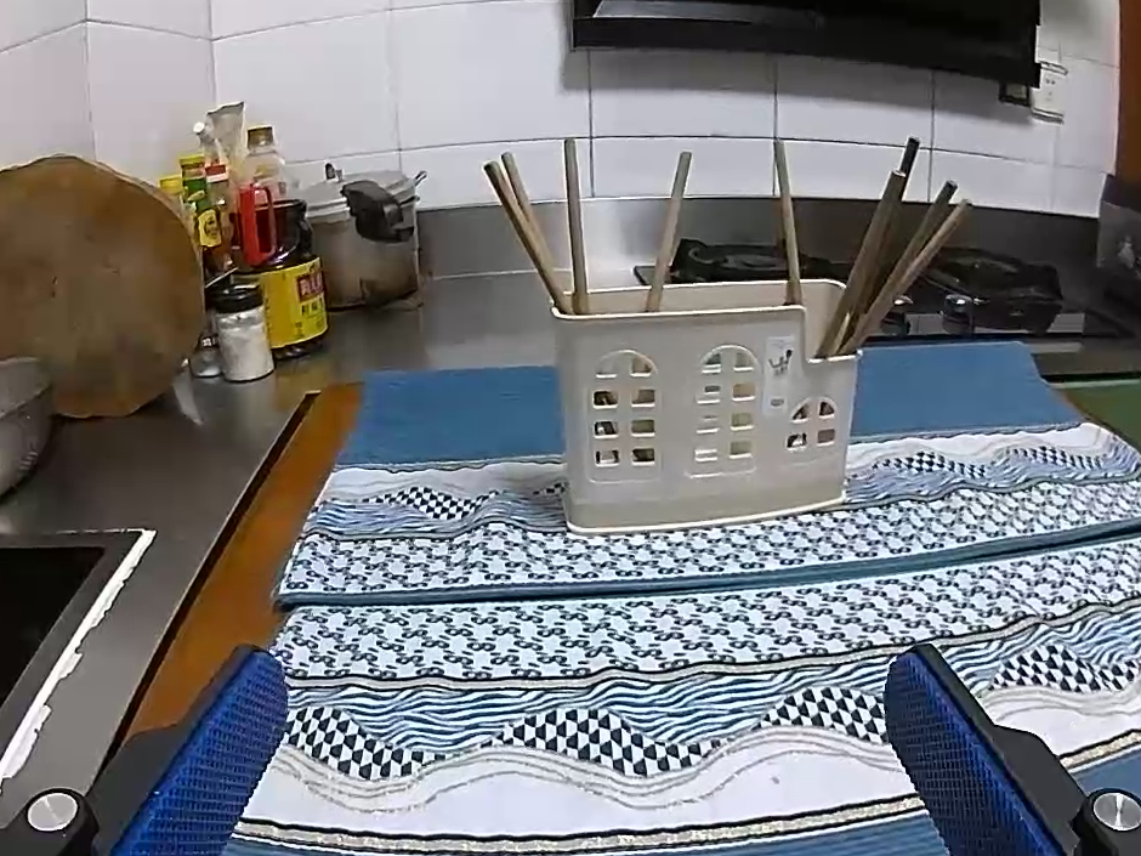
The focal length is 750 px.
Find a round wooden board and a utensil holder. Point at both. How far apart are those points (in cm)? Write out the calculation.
Round wooden board: pixel (67, 266), depth ≈ 65.9 cm
Utensil holder: pixel (700, 414), depth ≈ 44.7 cm
Difference across the image ≈ 65.8 cm
Depth difference = 65.9 − 44.7 = 21.2 cm
Total distance = √(difference across the image² + depth difference²) = √(65.8² + 21.2²) = 69.1 cm
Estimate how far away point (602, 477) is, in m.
0.464
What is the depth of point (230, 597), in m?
0.431
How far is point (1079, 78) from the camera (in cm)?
119.9
